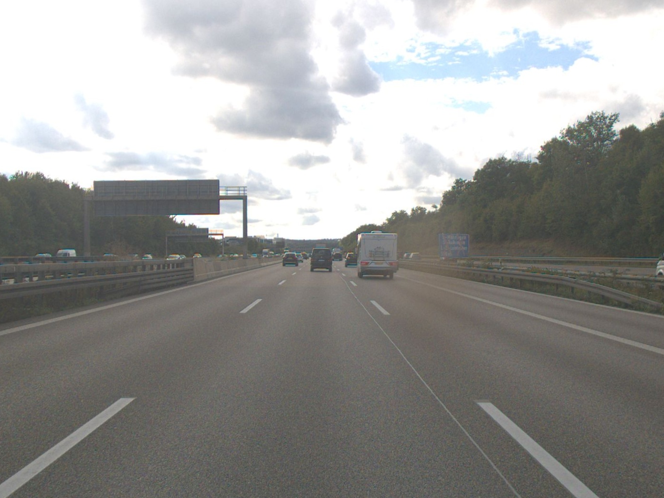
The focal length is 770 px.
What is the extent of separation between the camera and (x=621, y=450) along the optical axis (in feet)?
19.8

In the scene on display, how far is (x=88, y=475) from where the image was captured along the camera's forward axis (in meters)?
5.32

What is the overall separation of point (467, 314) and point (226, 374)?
432 inches

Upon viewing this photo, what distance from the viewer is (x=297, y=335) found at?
47.6 feet

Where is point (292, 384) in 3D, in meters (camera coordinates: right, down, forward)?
(-0.47, 1.53, 9.14)

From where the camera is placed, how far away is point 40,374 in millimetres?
9619

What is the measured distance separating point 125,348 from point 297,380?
402 cm

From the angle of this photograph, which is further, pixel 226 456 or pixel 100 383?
pixel 100 383

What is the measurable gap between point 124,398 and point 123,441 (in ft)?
6.07

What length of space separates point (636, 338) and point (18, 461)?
11.9 meters

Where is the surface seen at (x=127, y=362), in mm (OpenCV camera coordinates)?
(-2863, 1508, 10803)

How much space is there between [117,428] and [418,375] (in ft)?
14.4

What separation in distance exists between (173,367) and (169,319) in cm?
751

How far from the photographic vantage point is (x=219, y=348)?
12.4 metres

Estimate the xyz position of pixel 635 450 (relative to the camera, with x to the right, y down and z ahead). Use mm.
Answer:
(2384, 1514, 6021)

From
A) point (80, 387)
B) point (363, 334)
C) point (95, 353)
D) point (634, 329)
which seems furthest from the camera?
point (634, 329)

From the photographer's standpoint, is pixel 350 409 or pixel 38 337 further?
pixel 38 337

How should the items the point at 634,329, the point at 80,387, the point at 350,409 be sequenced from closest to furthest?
the point at 350,409 < the point at 80,387 < the point at 634,329

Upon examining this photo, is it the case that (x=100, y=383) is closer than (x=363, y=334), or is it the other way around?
(x=100, y=383)

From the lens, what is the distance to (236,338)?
13.8 meters

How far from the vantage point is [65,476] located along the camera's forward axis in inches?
209

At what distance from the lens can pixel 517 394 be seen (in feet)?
27.8

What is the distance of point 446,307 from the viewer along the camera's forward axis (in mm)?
22629
